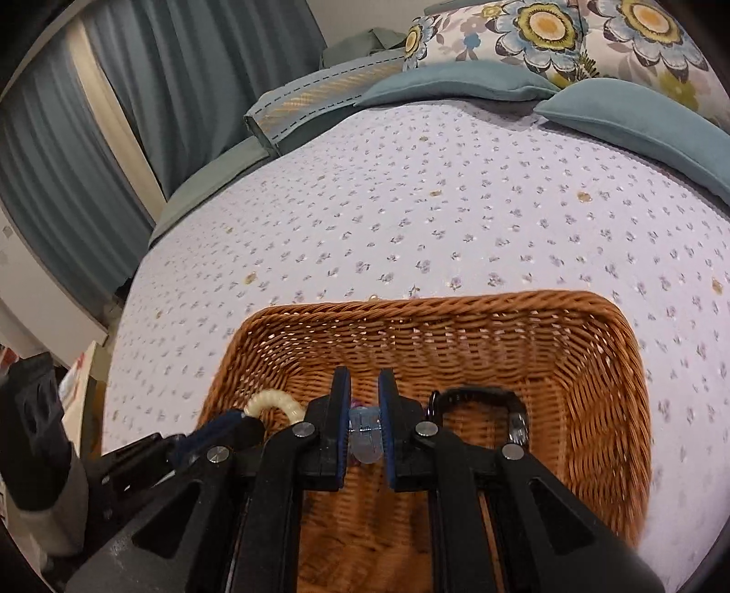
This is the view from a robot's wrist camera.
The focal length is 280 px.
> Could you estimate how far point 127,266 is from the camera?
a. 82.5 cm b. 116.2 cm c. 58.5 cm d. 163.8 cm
d
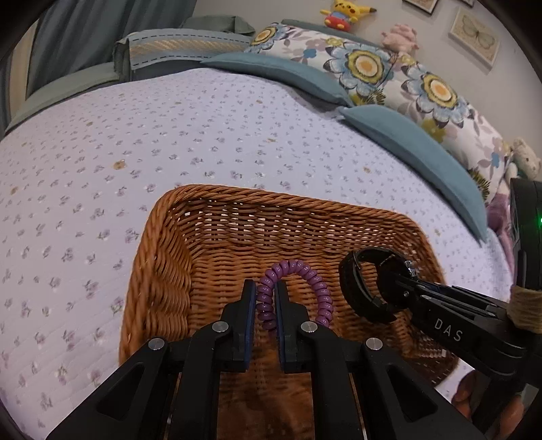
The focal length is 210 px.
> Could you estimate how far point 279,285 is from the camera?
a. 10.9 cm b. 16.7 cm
a
